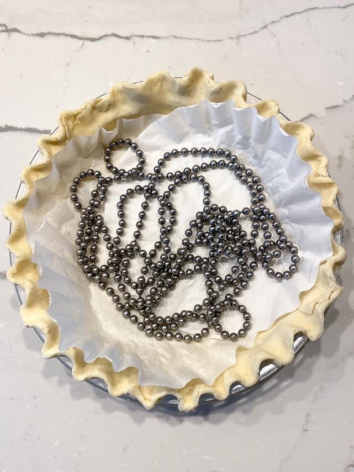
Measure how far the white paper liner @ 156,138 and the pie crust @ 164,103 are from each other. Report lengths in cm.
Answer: 3.4 centimetres
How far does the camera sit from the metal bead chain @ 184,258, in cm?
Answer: 60.0 centimetres
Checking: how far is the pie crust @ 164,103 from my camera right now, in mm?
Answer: 589 millimetres
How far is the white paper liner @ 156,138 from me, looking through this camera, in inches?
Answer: 24.1 inches
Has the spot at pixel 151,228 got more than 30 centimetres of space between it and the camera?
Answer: yes
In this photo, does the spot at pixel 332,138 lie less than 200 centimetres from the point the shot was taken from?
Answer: yes
